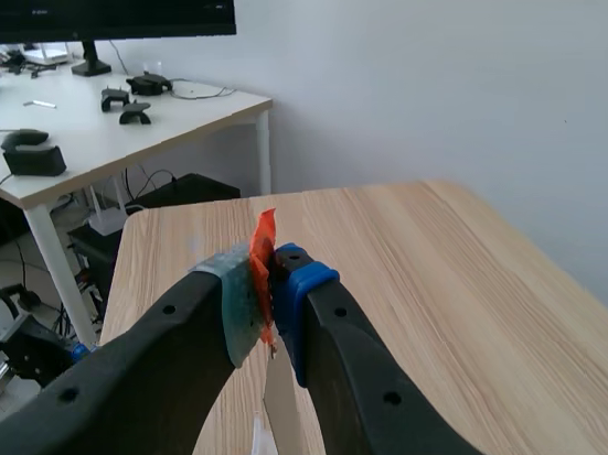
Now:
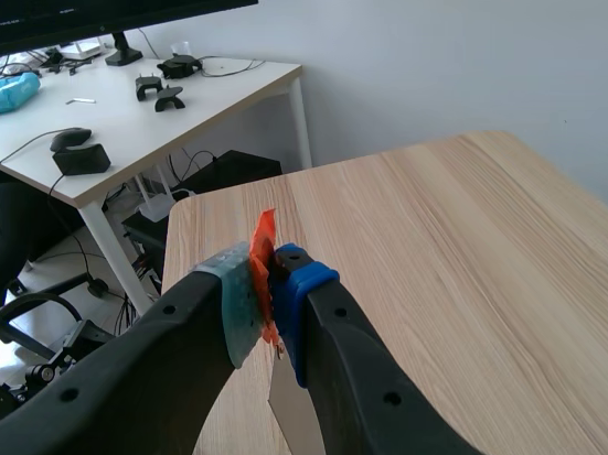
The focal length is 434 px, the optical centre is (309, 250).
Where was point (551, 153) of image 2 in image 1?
[497, 206]
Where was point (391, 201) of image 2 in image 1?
[349, 232]
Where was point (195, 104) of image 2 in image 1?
[162, 121]
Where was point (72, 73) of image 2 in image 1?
[33, 76]
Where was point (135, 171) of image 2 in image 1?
[91, 179]
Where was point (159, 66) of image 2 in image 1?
[128, 81]
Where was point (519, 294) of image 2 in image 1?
[466, 329]
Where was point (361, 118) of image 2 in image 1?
[324, 155]
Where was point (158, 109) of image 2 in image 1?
[122, 122]
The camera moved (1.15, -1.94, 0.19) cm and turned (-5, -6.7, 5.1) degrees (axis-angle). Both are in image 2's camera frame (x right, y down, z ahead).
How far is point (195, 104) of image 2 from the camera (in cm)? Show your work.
Match in image 1: (162, 121)
Lens distortion: small
Without the rotation = (162, 121) rotated by (5, 6.7, -5.1) degrees = (201, 95)
Shift in y = 95 - 104 = -9 px, too small to triangulate
Estimated depth ~ 104.1 cm
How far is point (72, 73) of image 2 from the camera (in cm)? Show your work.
Match in image 1: (33, 76)
Lens distortion: small
Without the rotation = (33, 76) rotated by (5, 6.7, -5.1) degrees = (76, 67)
Shift in y = 67 - 73 = -6 px, too small to triangulate
Estimated depth ~ 143.4 cm
